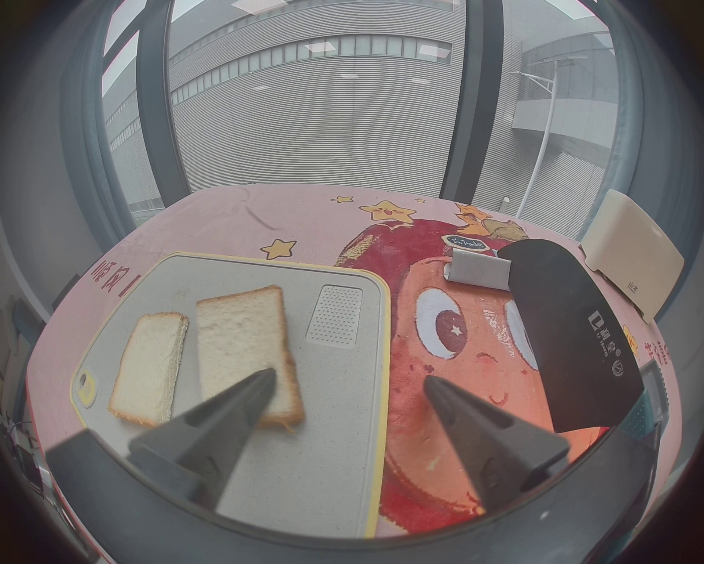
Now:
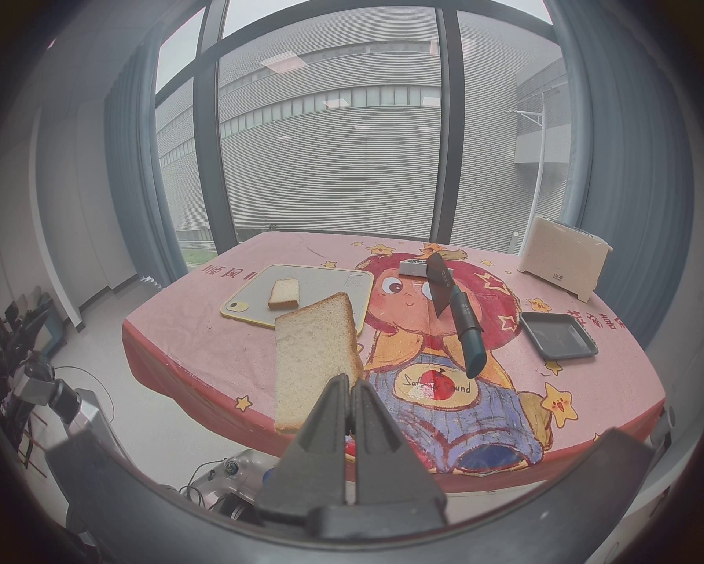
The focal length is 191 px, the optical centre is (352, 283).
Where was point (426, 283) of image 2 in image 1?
[511, 310]
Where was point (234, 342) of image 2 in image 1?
out of view
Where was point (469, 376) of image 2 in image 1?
out of view
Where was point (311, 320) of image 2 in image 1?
moved
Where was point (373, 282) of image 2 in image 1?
[390, 312]
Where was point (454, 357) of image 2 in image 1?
out of view
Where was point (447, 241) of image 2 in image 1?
[468, 204]
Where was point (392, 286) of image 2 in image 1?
[442, 327]
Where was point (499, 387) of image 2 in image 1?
out of view
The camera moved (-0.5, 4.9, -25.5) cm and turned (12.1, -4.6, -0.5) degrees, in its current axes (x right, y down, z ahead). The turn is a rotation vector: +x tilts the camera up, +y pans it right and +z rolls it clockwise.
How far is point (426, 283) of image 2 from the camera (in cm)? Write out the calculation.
In image 1: (511, 310)
Lens distortion: too large to triangulate
Estimated depth ~ 36.8 cm
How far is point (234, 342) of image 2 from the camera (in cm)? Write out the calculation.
In image 1: out of view, so can't triangulate
Estimated depth ~ 23.8 cm
